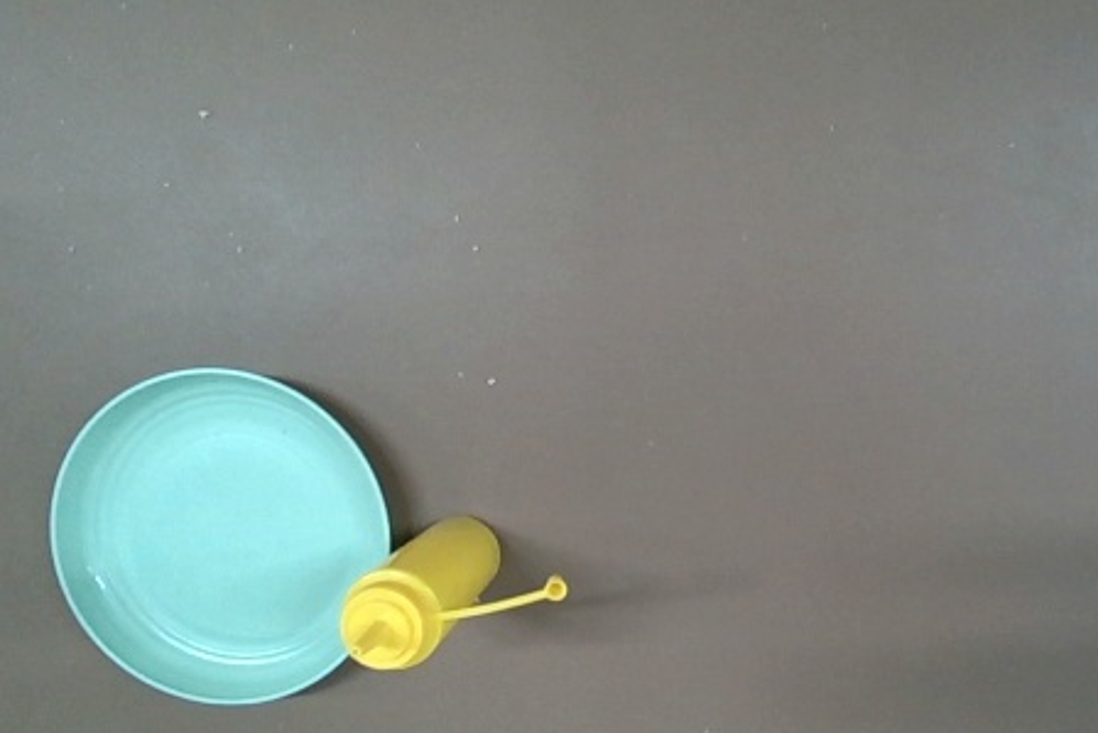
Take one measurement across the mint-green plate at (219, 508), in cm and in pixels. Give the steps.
True size ≈ 19.6 cm
Edge pixels: (153, 684), (275, 384)
Size in pixels = sqrt((275 - 153)^2 + (684 - 384)^2) = 324 px
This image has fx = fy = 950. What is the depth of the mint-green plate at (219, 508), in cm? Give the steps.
Distance from the camera = focal length * true size / size in pixels = 950 * 19.6 / 324 = 57.5 cm
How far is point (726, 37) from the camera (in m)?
0.530
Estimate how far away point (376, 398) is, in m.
0.557
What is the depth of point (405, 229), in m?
0.545
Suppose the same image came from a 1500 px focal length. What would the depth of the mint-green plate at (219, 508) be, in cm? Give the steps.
Distance from the camera = focal length * true size / size in pixels = 1500 * 19.6 / 324 = 90.7 cm
